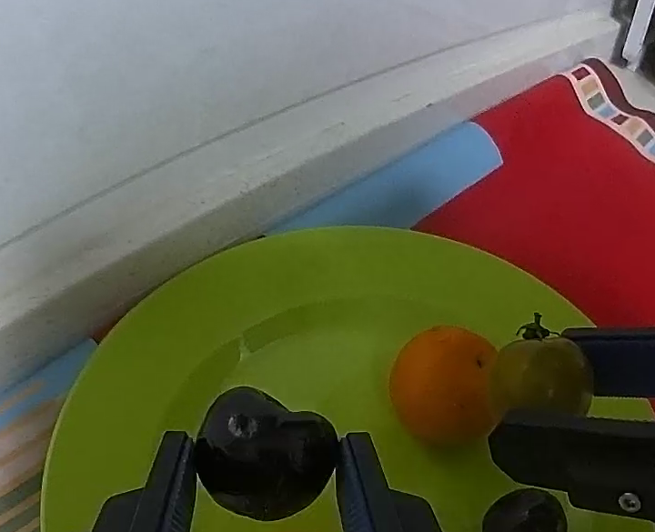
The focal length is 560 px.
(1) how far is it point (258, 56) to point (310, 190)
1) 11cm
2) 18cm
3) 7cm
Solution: 3) 7cm
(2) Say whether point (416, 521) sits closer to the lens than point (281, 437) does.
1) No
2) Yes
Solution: 2) Yes
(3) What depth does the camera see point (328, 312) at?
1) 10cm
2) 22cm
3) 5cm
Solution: 2) 22cm
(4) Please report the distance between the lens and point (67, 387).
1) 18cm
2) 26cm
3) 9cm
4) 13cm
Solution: 1) 18cm
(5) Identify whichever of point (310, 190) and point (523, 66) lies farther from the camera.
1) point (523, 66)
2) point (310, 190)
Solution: 1) point (523, 66)
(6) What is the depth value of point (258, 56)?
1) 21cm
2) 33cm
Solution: 1) 21cm
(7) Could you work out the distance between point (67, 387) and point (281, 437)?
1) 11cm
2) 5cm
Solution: 1) 11cm
